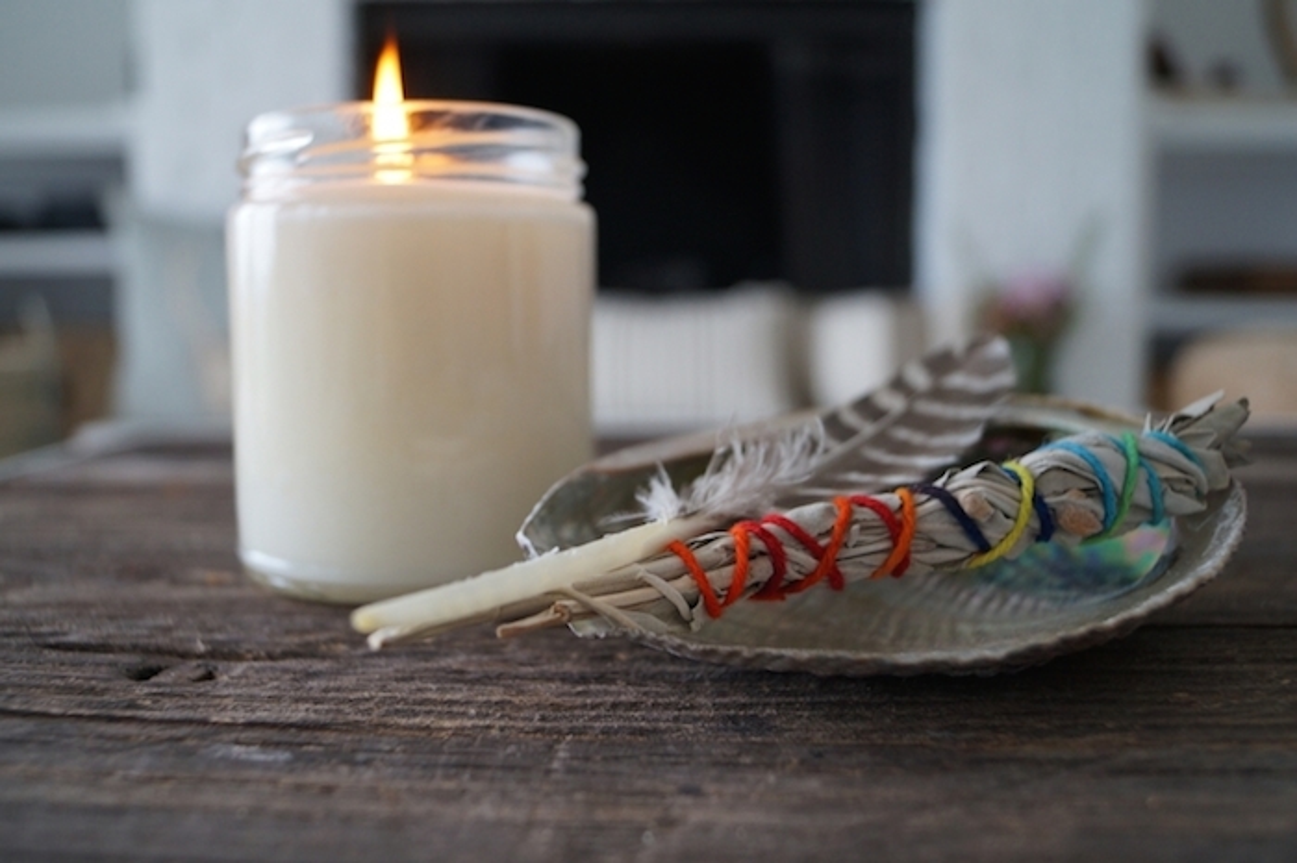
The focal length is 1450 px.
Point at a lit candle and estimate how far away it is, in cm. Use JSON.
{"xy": [406, 339], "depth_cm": 27.1}
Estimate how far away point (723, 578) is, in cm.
21.7
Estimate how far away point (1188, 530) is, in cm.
25.3
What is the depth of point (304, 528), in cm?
28.0
